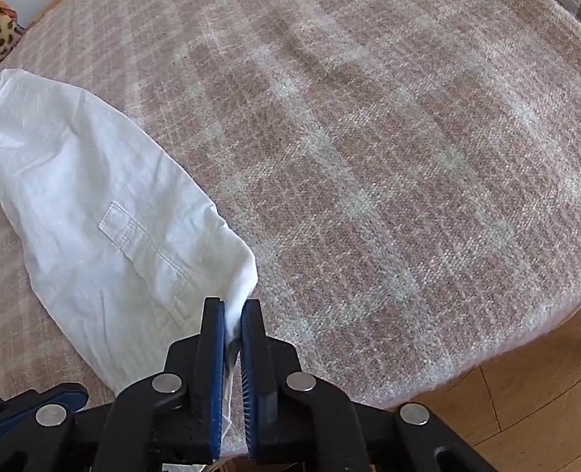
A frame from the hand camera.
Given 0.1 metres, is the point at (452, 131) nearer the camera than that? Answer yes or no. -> No
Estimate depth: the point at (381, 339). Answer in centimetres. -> Roughly 14.3 centimetres
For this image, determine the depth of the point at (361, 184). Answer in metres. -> Roughly 0.164 metres
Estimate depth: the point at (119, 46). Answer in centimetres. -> Roughly 27.3 centimetres
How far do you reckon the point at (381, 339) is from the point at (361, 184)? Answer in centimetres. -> Roughly 6.8 centimetres
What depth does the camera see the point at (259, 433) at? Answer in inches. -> Roughly 2.7 inches
